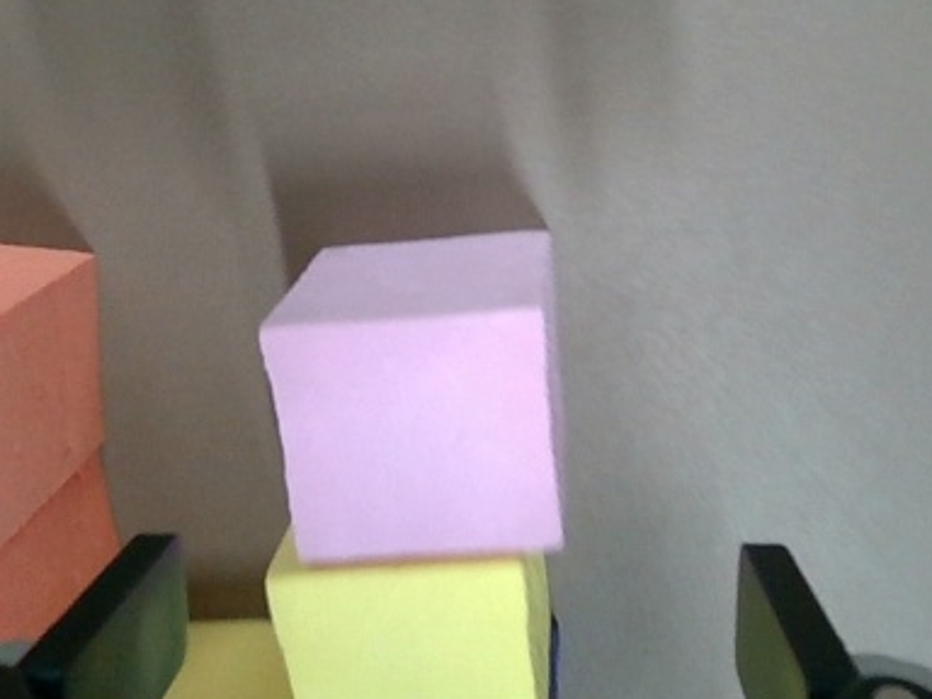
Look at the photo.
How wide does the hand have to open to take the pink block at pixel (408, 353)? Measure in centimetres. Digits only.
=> 6
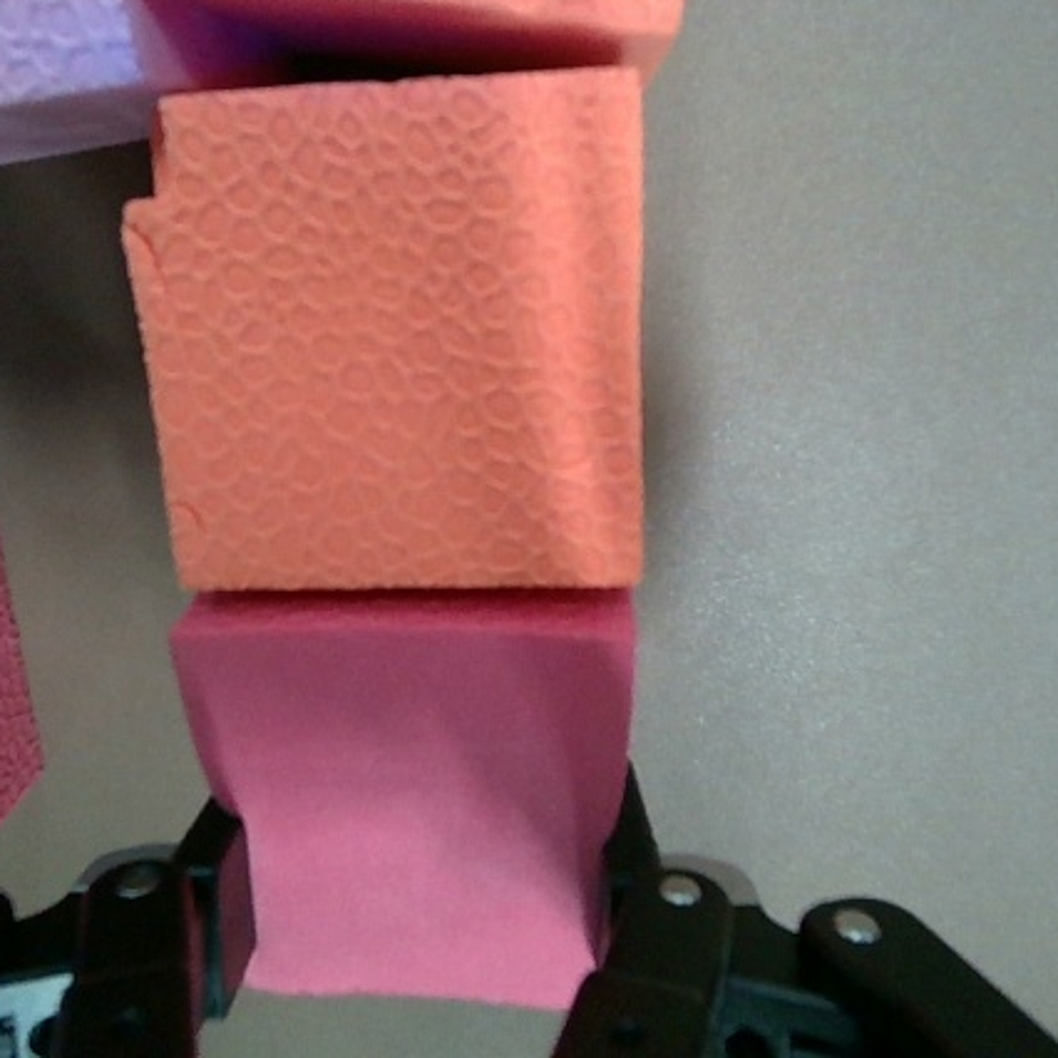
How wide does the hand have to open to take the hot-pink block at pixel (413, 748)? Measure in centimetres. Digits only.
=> 5
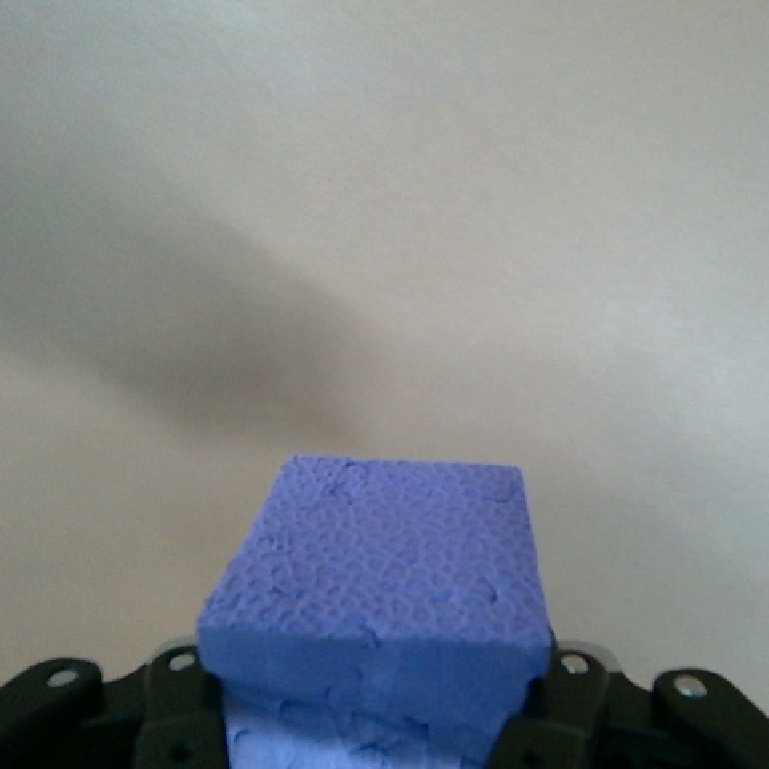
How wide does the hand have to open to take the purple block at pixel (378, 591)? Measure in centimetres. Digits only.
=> 6
